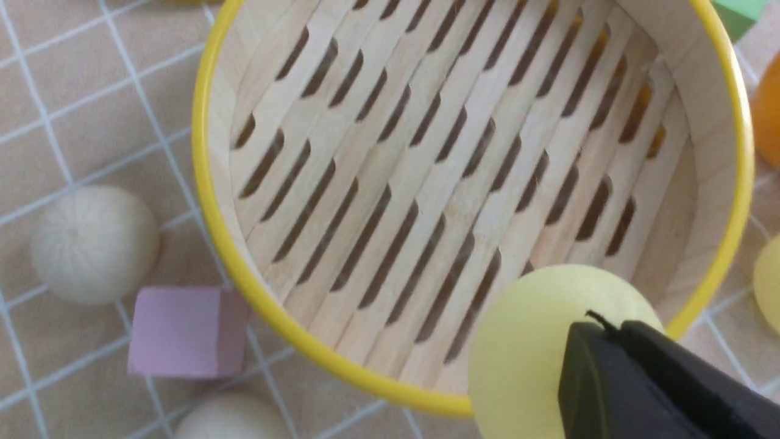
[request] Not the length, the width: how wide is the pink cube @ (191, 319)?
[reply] Around 4.5 cm across.
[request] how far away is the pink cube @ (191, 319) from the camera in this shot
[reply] 22.0 cm from the camera.
